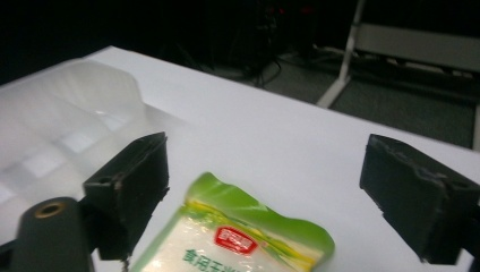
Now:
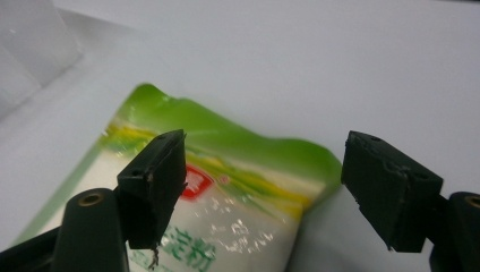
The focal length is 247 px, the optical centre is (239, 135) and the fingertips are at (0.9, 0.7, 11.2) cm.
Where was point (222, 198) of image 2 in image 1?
[265, 256]
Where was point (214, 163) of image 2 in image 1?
[257, 233]
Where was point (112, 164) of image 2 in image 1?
[190, 228]
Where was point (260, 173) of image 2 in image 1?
[285, 242]
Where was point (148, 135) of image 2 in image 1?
[211, 209]
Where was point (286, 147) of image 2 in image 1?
[298, 225]
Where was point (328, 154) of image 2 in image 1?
[325, 232]
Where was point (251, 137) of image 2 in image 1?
[276, 216]
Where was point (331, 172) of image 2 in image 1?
[327, 245]
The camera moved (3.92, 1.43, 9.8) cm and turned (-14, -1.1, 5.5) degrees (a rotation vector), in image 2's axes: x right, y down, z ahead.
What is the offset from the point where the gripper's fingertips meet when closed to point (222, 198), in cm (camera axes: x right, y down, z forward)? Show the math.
Match in image 1: (265, 256)
Lens distortion: small
With the camera's turn undone = (265, 256) rotated by (14, 1.1, -5.5) degrees = (275, 185)
Parallax in x = 275 - 222 = 53 px
Pixels from centre = 275 - 239 = 36 px
Depth = (focal length · move right - pixels from centre · move ahead) / parallax = (247 · 3.92 - 36 · 9.8) / 53 = (968.24 - 352.8) / 53 = 615.44 / 53 = 11.6 cm
Right of the camera = (x - centre x) · depth / focal length = (222 - 239) · 11.6 / 247 = -0.8 cm
Down from the camera = (y - centre y) · depth / focal length = (198 - 135) · 11.6 / 247 = 3.0 cm
Offset = (right, down, depth) - fingertips = (-0.8, 3.0, 11.6) - (0.9, 0.7, 11.2) = (-1.7, 2.3, 0.4) cm
Between the fingers? no
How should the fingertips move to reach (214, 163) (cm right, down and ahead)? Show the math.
Match in image 1: (257, 233)
Lens distortion: small
With the camera's turn undone = (257, 233) rotated by (14, 1.1, -5.5) degrees = (267, 166)
Parallax in x = 267 - 214 = 53 px
Pixels from centre = 267 - 239 = 28 px
Depth = (focal length · move right - pixels from centre · move ahead) / parallax = (247 · 3.92 - 28 · 9.8) / 53 = (968.24 - 274.4) / 53 = 693.84 / 53 = 13.1 cm
Right of the camera = (x - centre x) · depth / focal length = (214 - 239) · 13.1 / 247 = -1.3 cm
Down from the camera = (y - centre y) · depth / focal length = (163 - 135) · 13.1 / 247 = 1.5 cm
Offset = (right, down, depth) - fingertips = (-1.3, 1.5, 13.1) - (0.9, 0.7, 11.2) = (-2.2, 0.8, 1.9) cm
Between the fingers? no
